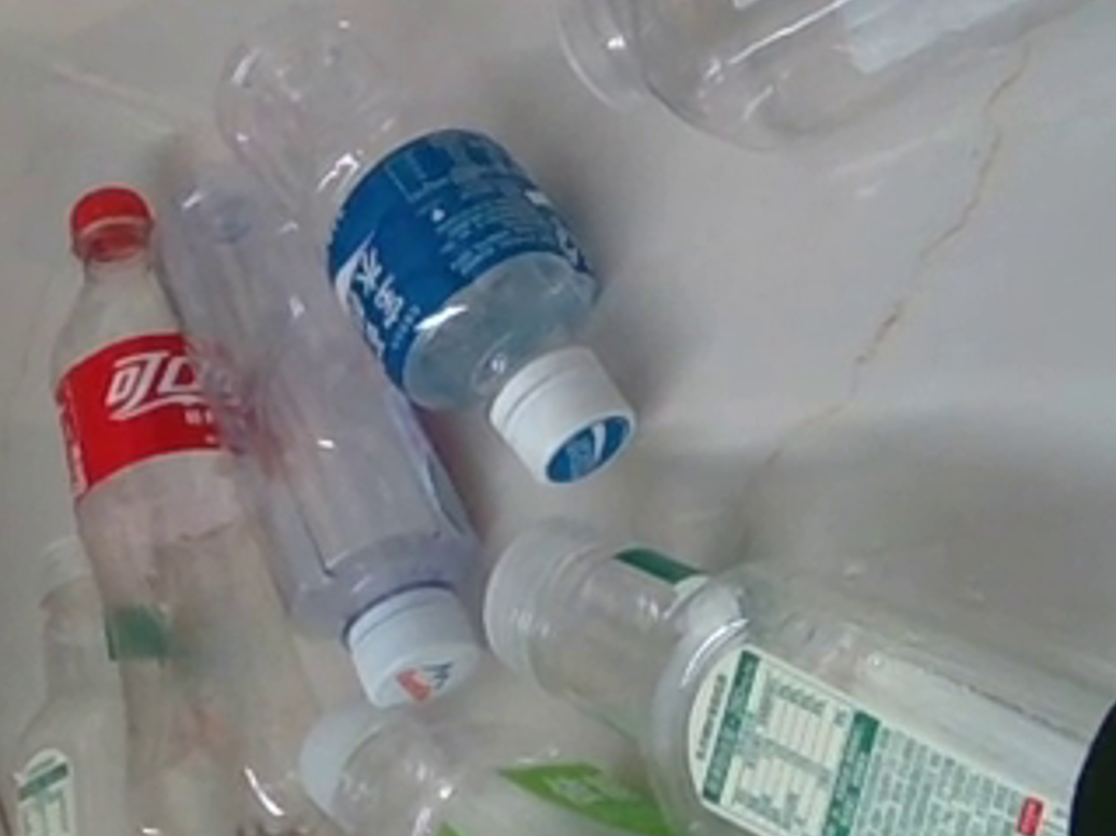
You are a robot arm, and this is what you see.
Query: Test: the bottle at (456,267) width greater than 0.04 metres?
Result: yes
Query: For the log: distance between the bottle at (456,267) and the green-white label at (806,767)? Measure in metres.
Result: approx. 0.145 metres
